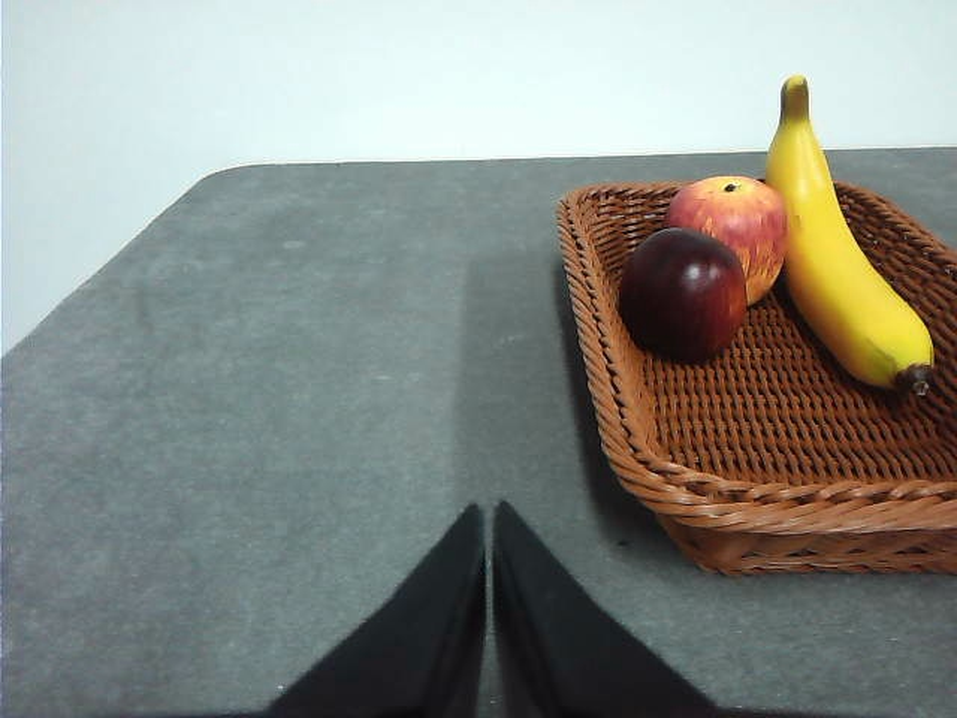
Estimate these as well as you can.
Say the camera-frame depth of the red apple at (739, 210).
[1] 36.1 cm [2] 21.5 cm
1
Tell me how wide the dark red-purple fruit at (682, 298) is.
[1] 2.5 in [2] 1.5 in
1
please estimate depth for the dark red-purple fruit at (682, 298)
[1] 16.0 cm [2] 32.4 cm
2
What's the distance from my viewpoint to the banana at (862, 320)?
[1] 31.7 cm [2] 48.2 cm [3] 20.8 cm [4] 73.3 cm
1
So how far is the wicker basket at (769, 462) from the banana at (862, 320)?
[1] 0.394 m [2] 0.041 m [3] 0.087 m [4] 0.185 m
3
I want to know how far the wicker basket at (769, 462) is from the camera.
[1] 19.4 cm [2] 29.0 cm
2
